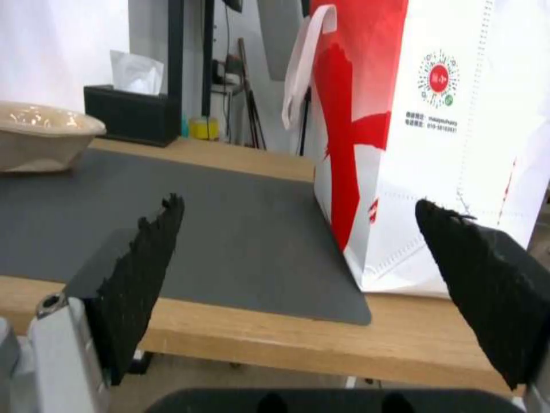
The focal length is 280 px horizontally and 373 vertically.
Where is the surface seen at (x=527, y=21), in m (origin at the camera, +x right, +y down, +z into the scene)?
(0.262, -0.145, 0.288)

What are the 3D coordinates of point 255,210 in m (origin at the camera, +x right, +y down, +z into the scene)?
(-0.040, 0.005, 0.527)

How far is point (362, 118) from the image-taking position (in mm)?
332

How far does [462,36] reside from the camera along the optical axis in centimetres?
29.2

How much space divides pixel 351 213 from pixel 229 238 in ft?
0.614

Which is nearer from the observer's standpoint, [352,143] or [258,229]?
[352,143]

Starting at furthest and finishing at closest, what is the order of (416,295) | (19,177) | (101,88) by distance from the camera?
(101,88) → (19,177) → (416,295)

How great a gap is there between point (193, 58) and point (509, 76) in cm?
131.4

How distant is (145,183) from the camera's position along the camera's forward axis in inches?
21.37

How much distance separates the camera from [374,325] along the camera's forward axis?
34.1 cm

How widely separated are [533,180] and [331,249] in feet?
0.861

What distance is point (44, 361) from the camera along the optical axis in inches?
2.43

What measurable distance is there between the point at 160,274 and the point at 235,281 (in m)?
0.256

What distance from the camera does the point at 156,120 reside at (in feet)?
2.379

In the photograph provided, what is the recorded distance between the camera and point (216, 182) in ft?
1.981

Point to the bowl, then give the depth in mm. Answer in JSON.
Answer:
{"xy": [40, 137], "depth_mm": 439}

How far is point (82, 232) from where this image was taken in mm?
389

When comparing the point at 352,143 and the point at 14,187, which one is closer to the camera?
the point at 352,143

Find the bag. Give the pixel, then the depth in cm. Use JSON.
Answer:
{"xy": [436, 132], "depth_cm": 31.7}
